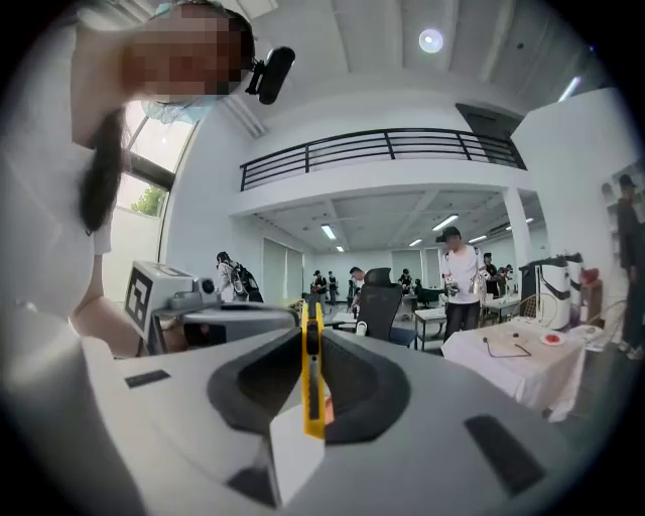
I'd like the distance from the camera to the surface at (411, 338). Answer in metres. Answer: 1.278 m
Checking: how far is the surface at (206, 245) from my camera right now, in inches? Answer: 92.6 in
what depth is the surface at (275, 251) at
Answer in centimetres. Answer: 473.1 cm
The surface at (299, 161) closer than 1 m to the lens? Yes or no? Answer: No
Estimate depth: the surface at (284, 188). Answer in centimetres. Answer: 254.2 cm
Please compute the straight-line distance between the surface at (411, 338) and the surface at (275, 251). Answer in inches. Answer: 167.6 in
